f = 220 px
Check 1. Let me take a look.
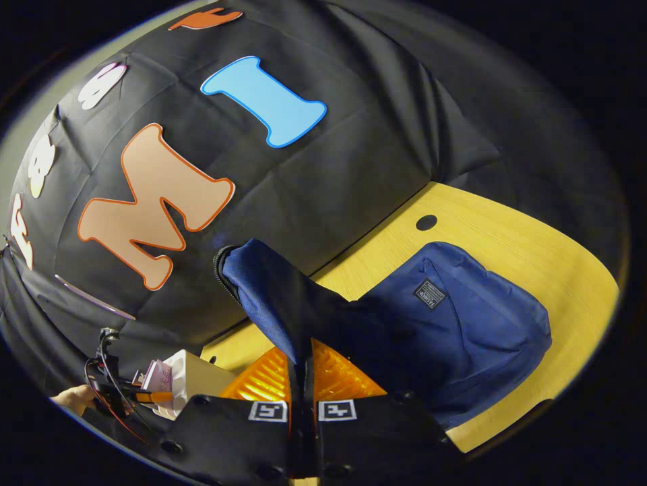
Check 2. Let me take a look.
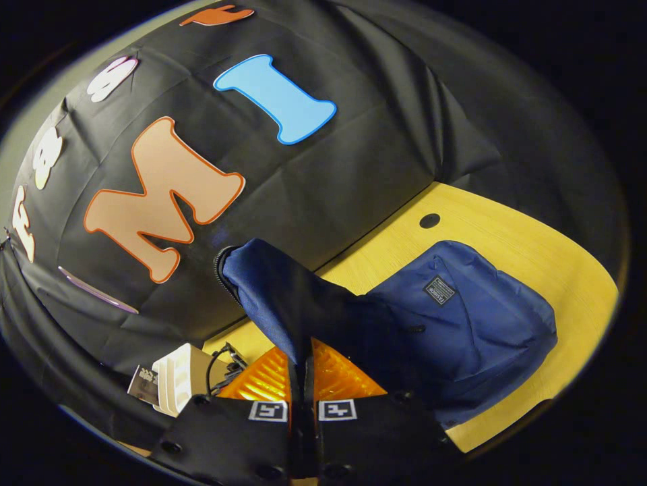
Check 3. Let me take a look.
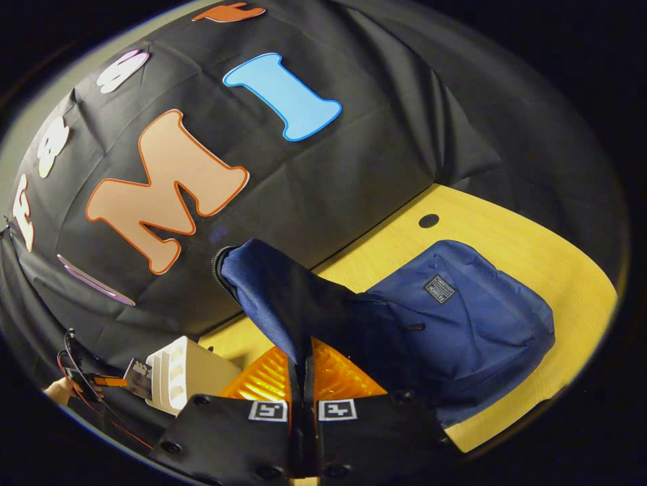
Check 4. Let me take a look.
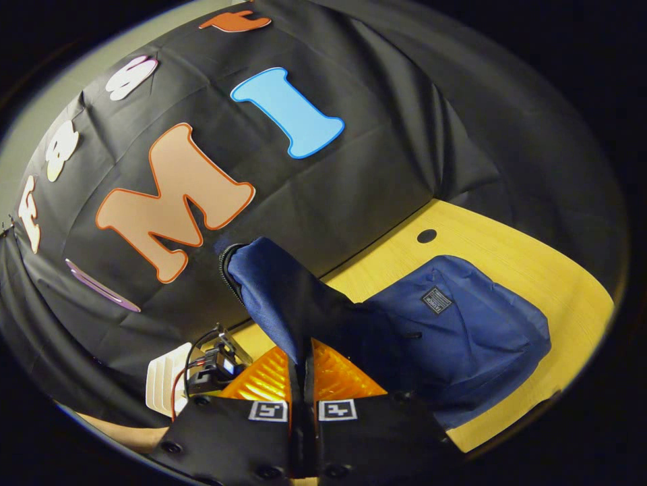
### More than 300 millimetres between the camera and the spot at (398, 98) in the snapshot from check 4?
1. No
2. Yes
2.

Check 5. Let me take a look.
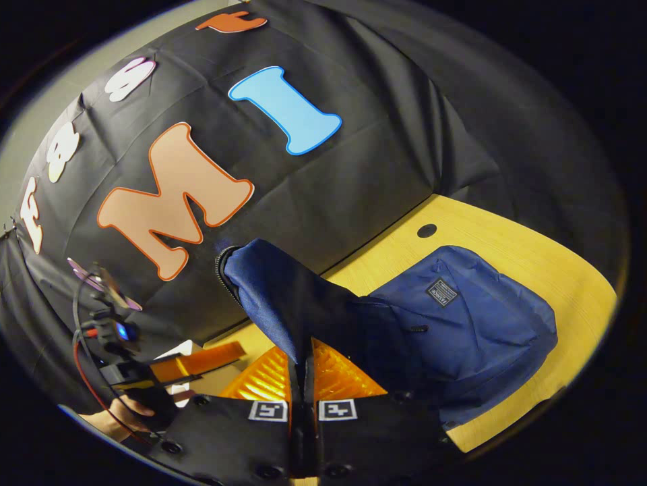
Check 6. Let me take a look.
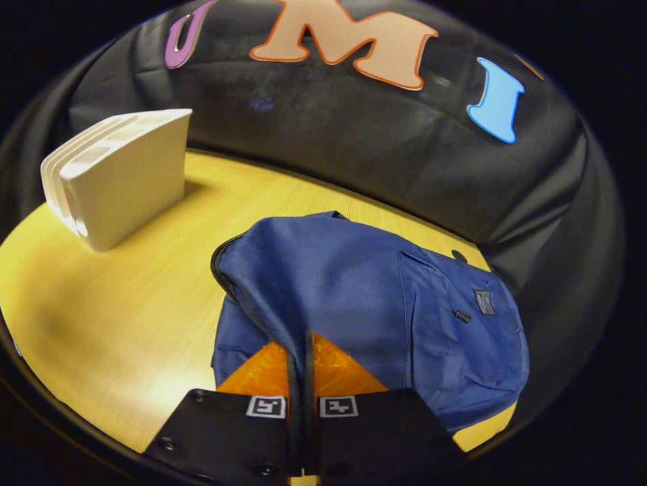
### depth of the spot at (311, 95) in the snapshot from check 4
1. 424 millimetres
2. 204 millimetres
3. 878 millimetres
1.

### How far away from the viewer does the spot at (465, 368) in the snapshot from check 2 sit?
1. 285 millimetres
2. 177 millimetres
2.

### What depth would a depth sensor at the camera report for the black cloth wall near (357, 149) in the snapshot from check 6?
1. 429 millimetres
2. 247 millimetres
1.

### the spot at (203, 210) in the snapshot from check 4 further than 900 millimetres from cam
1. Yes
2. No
2.

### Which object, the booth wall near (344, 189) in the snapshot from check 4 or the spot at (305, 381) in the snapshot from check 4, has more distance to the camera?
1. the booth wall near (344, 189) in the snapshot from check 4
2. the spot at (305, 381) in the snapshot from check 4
1.

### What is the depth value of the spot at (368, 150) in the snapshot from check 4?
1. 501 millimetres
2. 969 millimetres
1.

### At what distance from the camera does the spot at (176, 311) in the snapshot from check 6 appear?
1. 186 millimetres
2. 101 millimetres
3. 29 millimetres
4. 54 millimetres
1.

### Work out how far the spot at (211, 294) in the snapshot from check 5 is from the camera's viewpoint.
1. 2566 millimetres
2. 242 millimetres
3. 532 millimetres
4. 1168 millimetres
3.

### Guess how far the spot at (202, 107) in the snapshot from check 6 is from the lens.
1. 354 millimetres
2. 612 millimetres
1.

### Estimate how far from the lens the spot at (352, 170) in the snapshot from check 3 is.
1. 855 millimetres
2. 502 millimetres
2.

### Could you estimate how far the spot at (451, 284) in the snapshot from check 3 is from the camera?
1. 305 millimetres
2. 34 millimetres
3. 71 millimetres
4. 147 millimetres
1.

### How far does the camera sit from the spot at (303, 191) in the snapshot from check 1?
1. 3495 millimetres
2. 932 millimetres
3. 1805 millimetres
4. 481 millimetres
4.

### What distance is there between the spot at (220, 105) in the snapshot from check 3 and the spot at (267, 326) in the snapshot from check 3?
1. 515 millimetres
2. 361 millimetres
1.

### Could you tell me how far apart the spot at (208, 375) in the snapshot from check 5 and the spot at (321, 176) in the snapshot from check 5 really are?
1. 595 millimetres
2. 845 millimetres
1.

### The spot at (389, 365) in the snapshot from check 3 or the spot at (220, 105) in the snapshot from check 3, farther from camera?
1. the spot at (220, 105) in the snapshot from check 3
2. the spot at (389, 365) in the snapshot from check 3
1.

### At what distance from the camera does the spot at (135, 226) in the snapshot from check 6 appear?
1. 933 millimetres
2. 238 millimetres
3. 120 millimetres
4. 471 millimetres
2.

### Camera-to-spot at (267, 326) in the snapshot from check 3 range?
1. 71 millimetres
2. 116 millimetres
2.

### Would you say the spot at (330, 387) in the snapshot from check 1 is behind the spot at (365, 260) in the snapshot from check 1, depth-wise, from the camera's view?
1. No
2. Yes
1.

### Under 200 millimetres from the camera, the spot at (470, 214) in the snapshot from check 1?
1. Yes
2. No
2.

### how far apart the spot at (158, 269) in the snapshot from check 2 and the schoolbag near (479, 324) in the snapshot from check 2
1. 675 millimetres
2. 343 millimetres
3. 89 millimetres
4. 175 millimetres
1.

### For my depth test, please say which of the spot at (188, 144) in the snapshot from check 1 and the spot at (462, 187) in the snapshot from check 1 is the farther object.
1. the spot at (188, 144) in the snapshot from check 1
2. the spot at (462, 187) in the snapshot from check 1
2.

